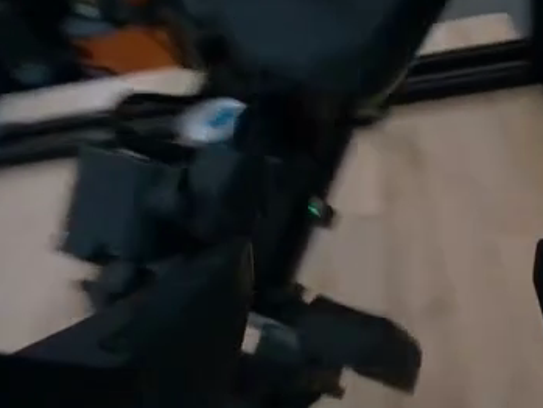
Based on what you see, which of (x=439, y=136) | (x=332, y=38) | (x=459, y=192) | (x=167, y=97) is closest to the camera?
(x=332, y=38)

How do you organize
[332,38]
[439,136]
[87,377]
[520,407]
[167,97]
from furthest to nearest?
[167,97], [439,136], [520,407], [332,38], [87,377]

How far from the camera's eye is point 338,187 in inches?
19.93

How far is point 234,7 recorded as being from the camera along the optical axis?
0.561ft

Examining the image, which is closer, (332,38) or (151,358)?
(151,358)

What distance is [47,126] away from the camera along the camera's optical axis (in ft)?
2.41

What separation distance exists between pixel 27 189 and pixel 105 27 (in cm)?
211.4

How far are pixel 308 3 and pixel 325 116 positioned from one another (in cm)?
4.7

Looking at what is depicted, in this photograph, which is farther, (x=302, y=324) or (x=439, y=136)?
(x=439, y=136)

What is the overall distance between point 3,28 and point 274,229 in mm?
3101

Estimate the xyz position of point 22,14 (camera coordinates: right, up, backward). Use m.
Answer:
(-1.258, 0.976, -2.787)

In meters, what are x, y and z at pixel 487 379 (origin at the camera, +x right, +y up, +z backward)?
(0.147, -0.120, -0.328)

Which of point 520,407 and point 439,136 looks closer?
point 520,407

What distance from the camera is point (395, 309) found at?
1.276 feet

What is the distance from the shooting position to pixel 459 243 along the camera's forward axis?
413 millimetres

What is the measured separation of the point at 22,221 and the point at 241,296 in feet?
1.91

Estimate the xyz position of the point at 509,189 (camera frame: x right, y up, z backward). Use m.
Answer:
(0.221, 0.013, -0.439)

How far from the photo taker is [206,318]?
8.0cm

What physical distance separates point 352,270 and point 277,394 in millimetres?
235

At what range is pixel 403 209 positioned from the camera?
460mm

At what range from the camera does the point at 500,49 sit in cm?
56.8

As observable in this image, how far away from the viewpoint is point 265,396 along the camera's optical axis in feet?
0.65
